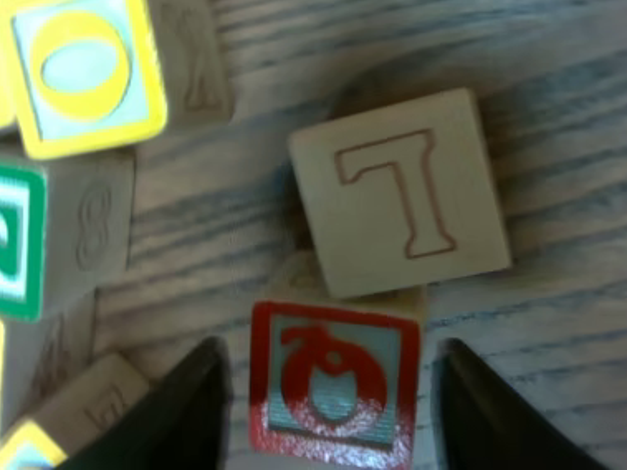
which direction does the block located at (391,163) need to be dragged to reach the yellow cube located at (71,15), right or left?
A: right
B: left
B
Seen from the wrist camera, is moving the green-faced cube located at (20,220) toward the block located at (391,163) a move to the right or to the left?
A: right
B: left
A
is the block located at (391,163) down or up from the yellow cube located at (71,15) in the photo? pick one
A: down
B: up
A
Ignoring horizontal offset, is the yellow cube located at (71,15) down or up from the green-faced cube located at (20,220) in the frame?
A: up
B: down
A
